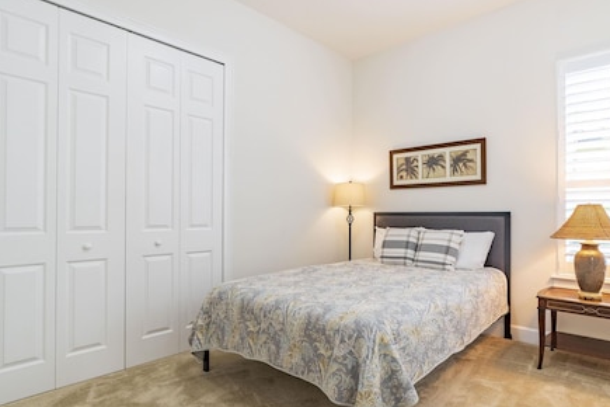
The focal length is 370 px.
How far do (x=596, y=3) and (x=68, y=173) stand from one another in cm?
388

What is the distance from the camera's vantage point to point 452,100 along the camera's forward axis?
11.4 ft

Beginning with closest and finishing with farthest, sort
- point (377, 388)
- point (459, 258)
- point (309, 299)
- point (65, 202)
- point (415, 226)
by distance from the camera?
1. point (377, 388)
2. point (309, 299)
3. point (65, 202)
4. point (459, 258)
5. point (415, 226)

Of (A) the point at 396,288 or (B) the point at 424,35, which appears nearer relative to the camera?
(A) the point at 396,288

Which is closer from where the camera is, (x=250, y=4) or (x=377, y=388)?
(x=377, y=388)

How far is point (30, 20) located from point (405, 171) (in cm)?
304

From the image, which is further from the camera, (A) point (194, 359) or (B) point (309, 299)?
(A) point (194, 359)

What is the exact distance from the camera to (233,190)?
334 cm

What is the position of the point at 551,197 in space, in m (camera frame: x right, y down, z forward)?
(2.00, -0.05, 2.74)

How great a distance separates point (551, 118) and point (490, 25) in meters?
1.06

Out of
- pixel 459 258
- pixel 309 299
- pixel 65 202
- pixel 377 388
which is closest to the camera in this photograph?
pixel 377 388

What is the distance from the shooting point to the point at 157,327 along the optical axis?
9.44 ft

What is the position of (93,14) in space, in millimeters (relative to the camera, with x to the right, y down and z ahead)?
(-1316, -1193, 2684)

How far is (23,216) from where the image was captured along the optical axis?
239 centimetres

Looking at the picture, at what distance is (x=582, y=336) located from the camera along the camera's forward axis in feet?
7.93

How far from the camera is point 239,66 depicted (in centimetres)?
343

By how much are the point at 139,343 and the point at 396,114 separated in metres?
3.15

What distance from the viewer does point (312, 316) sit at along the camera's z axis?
1808 mm

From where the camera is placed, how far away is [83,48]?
2.64 metres

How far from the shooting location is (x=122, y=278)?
2727mm

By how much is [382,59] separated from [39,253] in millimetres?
3526

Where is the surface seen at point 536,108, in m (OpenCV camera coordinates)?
(1.93, -0.79, 2.88)

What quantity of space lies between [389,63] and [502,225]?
2.17m
